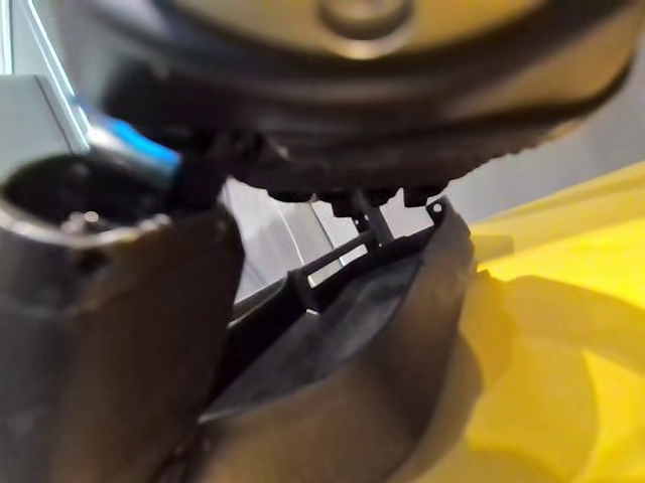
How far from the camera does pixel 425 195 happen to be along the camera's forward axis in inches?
5.30

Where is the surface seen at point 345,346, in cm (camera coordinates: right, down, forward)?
(0.5, 2.9, 8.9)

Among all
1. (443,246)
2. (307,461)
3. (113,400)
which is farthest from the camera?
(443,246)

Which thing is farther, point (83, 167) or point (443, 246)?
point (443, 246)

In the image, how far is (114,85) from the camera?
0.053 m

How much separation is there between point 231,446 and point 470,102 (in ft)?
0.268

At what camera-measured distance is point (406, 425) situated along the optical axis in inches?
3.47

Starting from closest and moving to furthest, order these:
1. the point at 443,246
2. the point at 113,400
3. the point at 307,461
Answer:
the point at 113,400 → the point at 307,461 → the point at 443,246

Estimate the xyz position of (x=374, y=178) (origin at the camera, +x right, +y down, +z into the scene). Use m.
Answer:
(0.012, -0.018, 0.080)

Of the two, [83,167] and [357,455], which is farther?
[357,455]

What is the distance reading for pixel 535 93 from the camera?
51 mm

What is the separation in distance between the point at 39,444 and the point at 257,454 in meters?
0.038

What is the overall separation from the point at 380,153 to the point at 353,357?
0.050 meters

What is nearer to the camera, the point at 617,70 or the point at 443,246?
the point at 617,70

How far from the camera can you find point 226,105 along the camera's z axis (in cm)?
5.3

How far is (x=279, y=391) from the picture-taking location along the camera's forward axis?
7.3 cm

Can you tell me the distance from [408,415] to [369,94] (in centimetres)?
8.5

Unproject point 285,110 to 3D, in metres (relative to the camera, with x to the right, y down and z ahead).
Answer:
(-0.008, -0.024, 0.054)

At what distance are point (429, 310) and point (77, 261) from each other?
0.097 metres

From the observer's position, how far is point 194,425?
0.062 metres

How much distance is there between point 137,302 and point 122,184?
0.022m

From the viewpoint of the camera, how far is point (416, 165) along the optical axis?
0.242 ft

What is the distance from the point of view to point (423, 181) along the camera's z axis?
0.085m
